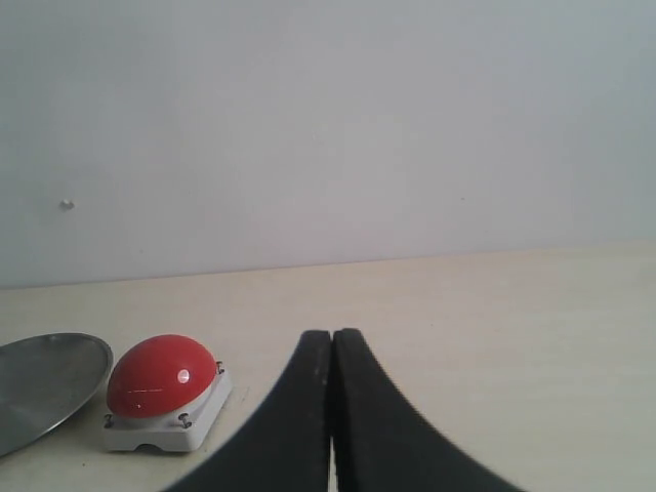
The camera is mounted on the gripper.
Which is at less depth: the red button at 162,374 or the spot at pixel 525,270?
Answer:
red button at 162,374
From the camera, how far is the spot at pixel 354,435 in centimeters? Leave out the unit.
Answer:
7.5
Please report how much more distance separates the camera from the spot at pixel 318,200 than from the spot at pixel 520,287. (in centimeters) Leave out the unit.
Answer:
8.9
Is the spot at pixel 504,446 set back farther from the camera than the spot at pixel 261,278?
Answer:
nope
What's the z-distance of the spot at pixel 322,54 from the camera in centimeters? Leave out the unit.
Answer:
60.8
